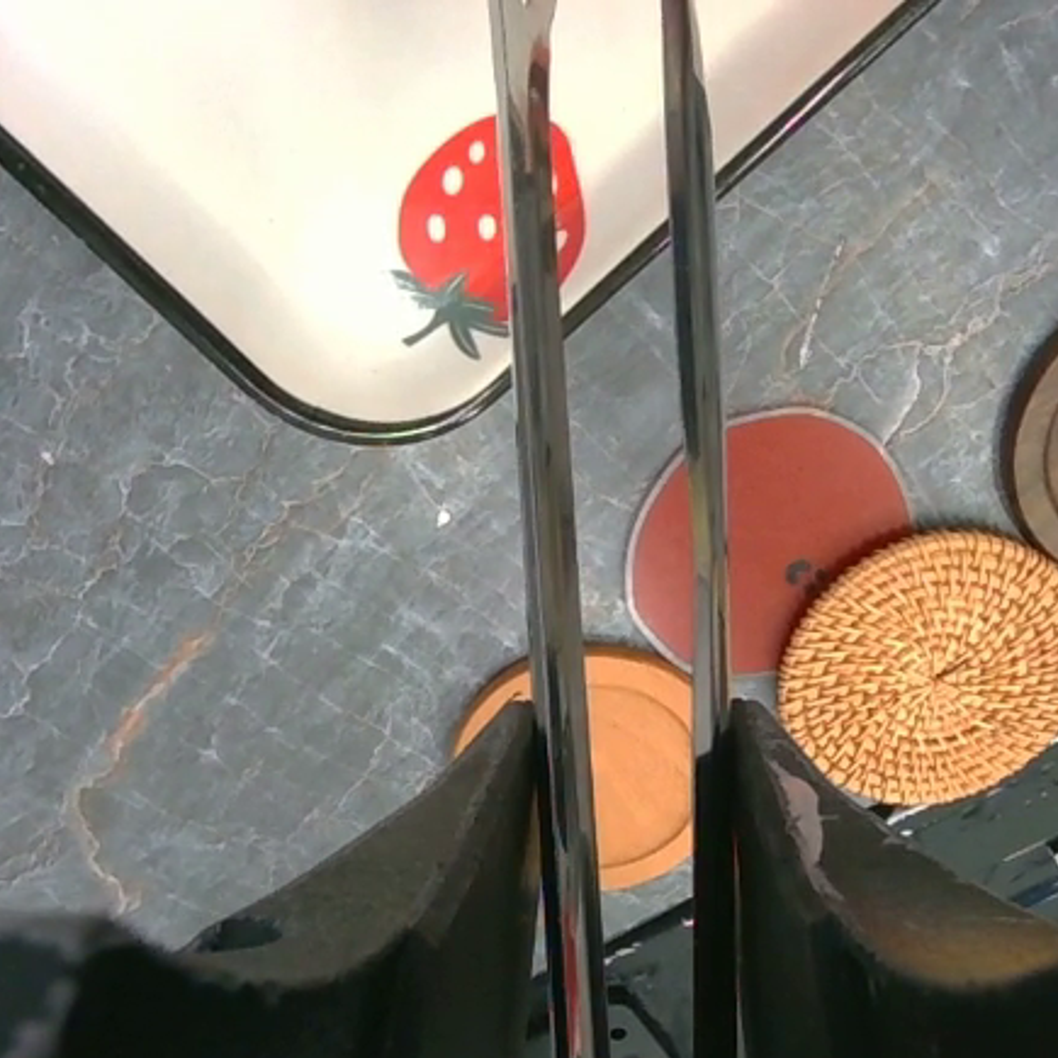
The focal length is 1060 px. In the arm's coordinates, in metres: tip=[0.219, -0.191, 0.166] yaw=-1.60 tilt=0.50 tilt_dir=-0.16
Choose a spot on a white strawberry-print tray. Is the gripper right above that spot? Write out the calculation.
White strawberry-print tray: pixel (254, 134)
Going straight down, the gripper lands at: (597, 442)
Gap right in the image ≈ -0.081 m
Gap up in the image ≈ 0.080 m
Image right, in the arm's axes = (cos(yaw), sin(yaw)) = (cos(-1.60), sin(-1.60)) = (-0.029, -1.000)
Image up, in the arm's axes = (-sin(yaw), cos(yaw)) = (1.000, -0.029)
Move = gap right × image right + gap up × image up = -0.081 × (-0.029, -1.000) + 0.080 × (1.000, -0.029) = (0.082, 0.079) m
New position = tip + move = (0.219, -0.191) + (0.082, 0.079) = (0.301, -0.112) m
Length of the move = √(0.082² + 0.079²) = 0.114 m
Lined up (within 0.02 m)? 0.114 ≥ 0.02, so no
